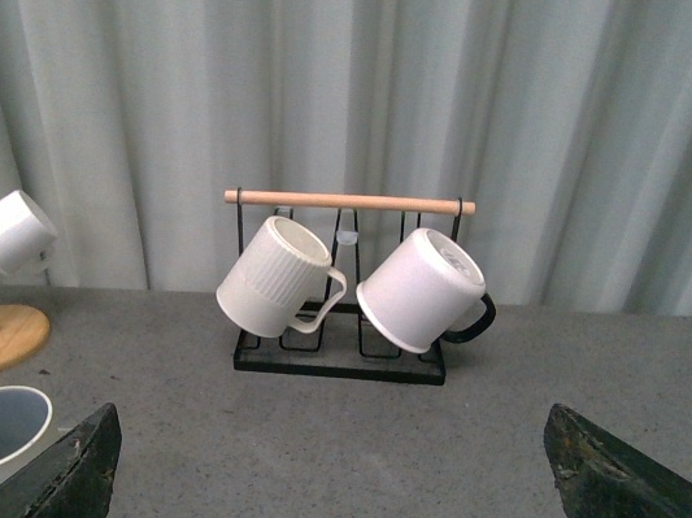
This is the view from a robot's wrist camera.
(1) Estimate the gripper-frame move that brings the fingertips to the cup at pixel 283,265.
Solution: left 0.2 inches, then down 5.5 inches, then forward 13.8 inches
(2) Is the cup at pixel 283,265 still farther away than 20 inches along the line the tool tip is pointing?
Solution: no
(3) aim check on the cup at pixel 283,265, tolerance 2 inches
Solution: no
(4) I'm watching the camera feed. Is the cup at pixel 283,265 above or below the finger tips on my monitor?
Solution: above
